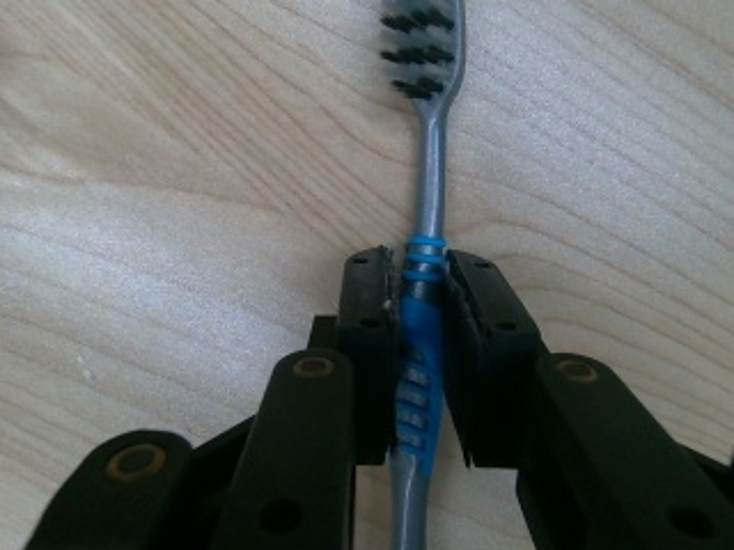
Can you tell me which is farther away, the surface at (120, 324) or the surface at (368, 445)?
Answer:
the surface at (120, 324)
How far is the surface at (306, 271) from the toothbrush @ (423, 285)?
Answer:
roughly 2.9 cm
How far away does the toothbrush @ (423, 285) sit from the point where this was shot?
Answer:
roughly 9.2 cm
Tell me if the surface at (400, 516) is nearer to the camera than 16 cm.
Answer:
yes
Looking at this photo, what's the depth of the surface at (69, 127)?
Answer:
roughly 10.3 cm
